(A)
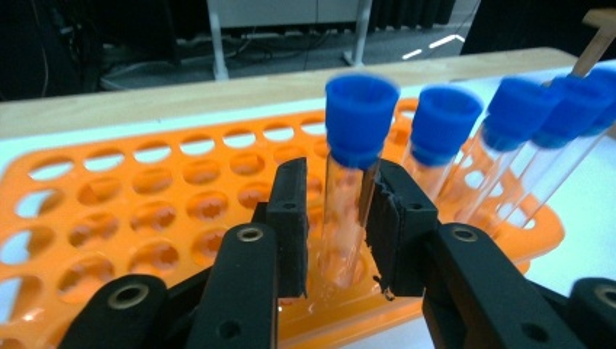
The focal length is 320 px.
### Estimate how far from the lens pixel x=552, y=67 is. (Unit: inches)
17.8

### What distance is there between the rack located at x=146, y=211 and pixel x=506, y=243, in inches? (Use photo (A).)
6.2

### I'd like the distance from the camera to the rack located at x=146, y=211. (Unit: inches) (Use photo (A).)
5.4

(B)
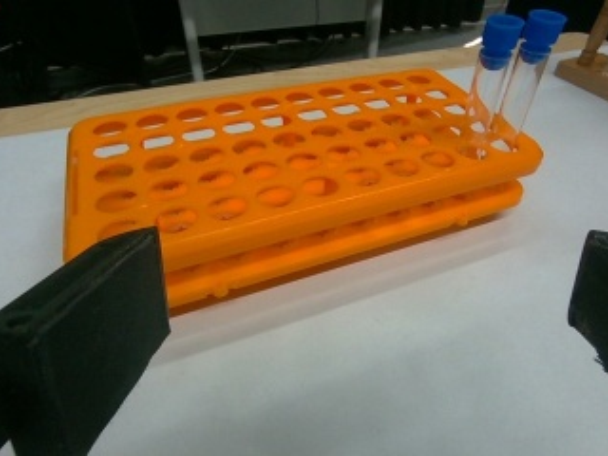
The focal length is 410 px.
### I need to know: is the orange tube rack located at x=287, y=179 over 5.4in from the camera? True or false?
True.

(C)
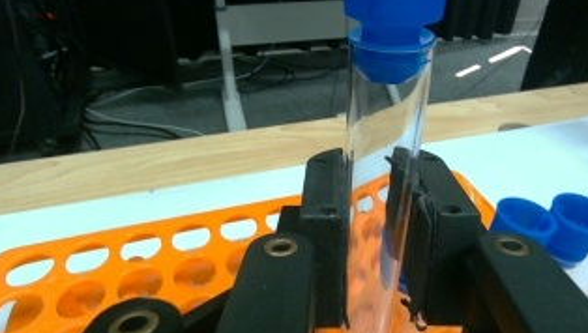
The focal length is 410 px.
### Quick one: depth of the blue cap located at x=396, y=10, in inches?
2.2

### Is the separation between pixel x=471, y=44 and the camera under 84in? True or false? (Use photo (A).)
True.

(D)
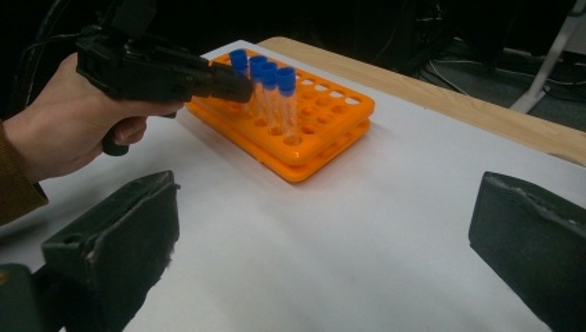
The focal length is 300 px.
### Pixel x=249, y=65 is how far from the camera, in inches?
10.5

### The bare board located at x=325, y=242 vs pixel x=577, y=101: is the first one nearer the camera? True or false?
True.

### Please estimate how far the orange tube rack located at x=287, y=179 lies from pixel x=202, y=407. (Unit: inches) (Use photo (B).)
4.2

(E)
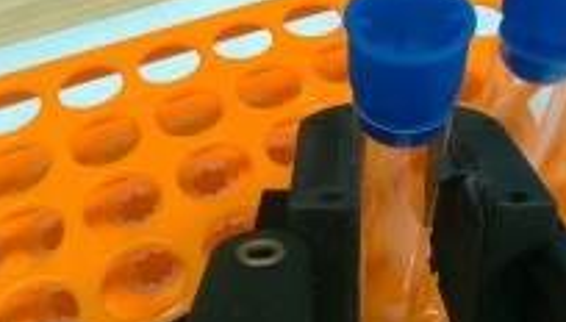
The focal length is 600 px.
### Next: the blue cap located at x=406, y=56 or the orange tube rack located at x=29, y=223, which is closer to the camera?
blue cap

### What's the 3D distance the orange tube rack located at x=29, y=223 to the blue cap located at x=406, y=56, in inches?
4.5

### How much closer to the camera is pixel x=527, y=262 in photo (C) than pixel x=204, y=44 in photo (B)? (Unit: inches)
75.9

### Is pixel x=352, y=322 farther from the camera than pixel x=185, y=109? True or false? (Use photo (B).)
False.

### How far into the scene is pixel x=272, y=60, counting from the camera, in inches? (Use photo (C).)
81.9

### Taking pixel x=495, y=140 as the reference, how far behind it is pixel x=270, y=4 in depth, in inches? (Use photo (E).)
4.2

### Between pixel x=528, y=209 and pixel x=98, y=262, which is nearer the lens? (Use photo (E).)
pixel x=528, y=209

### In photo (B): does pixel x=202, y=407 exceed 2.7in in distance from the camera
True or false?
True.

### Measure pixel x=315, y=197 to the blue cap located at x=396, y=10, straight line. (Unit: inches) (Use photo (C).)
1.6

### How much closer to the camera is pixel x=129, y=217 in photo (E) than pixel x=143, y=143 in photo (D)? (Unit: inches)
9.0

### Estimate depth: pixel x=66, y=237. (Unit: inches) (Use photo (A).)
4.9

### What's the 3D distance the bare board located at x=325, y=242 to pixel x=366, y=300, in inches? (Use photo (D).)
2.2

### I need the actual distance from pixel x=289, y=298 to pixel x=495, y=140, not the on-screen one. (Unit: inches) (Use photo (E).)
1.5

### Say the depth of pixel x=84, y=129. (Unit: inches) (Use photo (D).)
9.3

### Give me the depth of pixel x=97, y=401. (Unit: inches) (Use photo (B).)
2.7

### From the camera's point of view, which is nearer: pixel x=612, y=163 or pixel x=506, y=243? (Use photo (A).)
pixel x=506, y=243

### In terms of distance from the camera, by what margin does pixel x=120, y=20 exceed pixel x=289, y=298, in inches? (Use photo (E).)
8.3

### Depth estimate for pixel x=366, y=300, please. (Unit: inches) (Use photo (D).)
8.5

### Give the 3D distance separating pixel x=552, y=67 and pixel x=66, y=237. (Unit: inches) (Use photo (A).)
23.0

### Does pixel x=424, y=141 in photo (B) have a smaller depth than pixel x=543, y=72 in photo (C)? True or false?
True.

